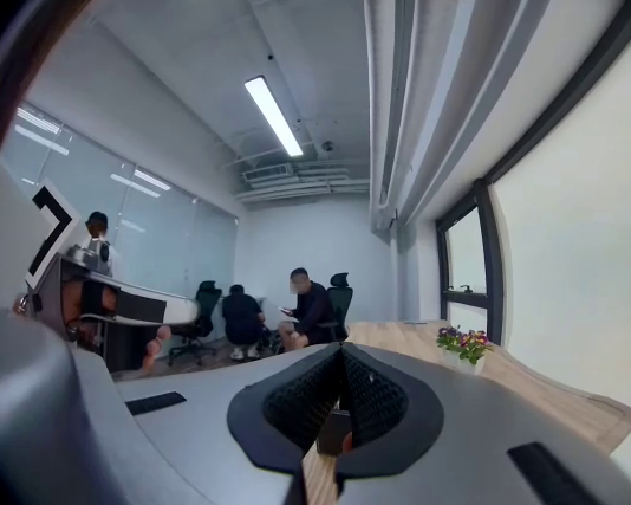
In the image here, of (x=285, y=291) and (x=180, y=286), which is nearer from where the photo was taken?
(x=180, y=286)

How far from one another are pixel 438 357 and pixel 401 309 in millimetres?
1904

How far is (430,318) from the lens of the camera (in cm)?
163.2

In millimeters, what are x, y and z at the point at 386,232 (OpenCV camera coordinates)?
(1226, -355, 2909)

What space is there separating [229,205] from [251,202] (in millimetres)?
548

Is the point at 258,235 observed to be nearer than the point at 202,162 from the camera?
No

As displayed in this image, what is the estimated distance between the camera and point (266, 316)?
3251 millimetres

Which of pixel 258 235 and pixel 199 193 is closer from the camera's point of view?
pixel 199 193

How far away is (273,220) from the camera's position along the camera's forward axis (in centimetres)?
357.2

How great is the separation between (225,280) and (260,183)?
6.319 feet

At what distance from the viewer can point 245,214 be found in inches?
149.23

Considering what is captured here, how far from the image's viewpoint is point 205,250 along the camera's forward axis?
2.888 metres

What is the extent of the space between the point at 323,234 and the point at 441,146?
2404 mm

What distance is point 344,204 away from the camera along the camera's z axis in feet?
10.552

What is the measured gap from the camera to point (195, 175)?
259.2 cm

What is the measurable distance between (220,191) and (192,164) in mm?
723

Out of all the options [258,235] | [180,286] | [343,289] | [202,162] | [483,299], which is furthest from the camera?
[258,235]

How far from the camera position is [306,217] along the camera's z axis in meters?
3.381

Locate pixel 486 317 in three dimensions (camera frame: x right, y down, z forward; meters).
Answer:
(1.222, 0.474, 0.899)

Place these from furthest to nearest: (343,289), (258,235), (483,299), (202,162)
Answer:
1. (258,235)
2. (202,162)
3. (343,289)
4. (483,299)

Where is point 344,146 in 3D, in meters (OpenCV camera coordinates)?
(0.429, -1.735, 2.643)

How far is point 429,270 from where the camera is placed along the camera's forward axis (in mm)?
1724

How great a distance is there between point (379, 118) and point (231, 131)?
107.16 inches
